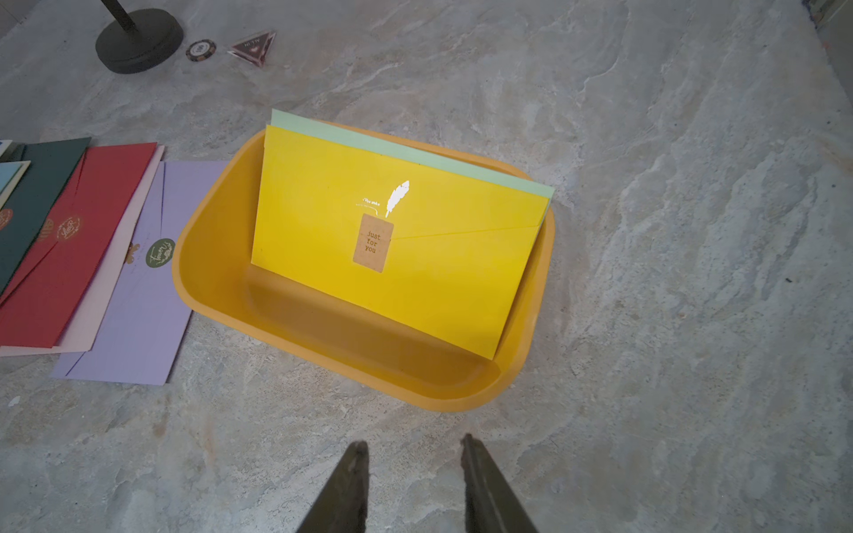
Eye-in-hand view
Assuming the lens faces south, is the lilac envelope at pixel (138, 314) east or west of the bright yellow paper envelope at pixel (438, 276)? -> East.
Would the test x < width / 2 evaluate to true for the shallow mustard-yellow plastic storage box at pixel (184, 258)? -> Yes.
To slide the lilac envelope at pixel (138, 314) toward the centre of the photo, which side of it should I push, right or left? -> Left.
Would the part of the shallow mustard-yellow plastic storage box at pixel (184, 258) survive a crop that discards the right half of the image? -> Yes.
